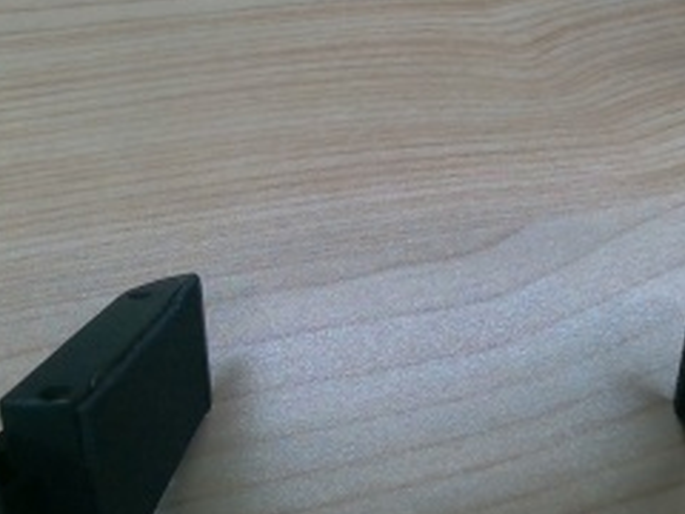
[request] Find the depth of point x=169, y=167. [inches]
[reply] 5.1
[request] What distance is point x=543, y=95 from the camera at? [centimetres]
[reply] 13.4
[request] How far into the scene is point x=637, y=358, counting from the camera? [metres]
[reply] 0.103
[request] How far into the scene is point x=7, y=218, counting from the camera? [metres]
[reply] 0.126
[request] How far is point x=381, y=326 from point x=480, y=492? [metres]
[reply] 0.032
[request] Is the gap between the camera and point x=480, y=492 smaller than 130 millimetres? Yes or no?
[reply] yes
